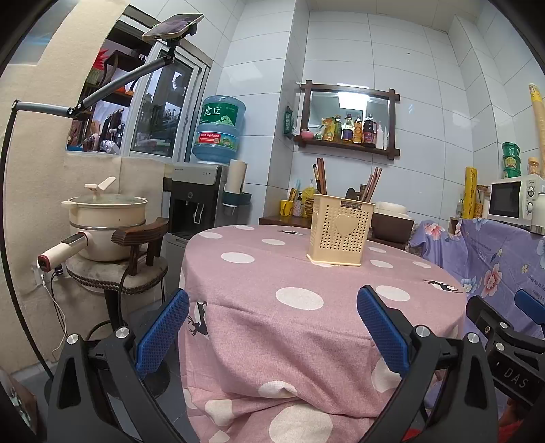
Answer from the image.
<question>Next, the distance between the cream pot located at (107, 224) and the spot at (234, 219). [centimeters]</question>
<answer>About 83.0 cm</answer>
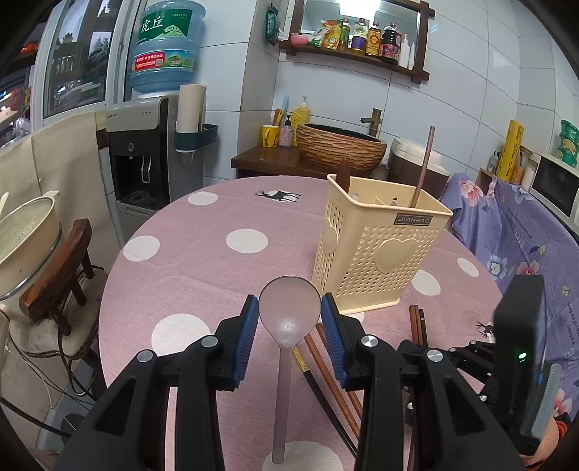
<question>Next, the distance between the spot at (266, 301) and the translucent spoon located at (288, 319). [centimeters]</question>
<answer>About 1.6 cm</answer>
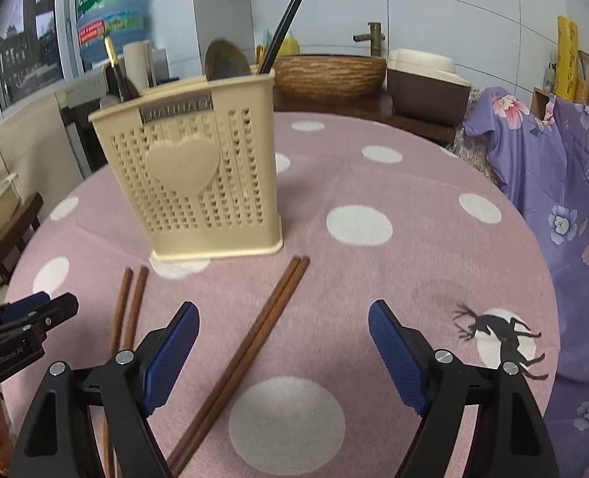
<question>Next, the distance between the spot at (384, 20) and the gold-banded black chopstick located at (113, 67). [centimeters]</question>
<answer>About 105.0 cm</answer>
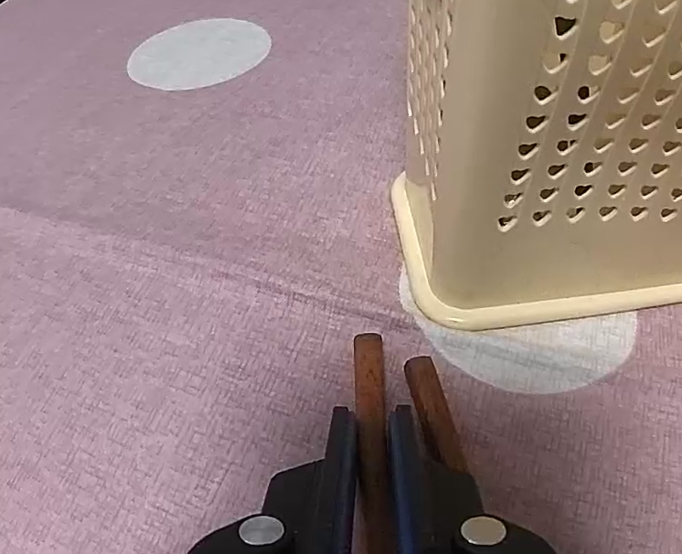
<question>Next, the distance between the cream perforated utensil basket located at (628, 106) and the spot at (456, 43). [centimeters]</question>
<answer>About 3.6 cm</answer>
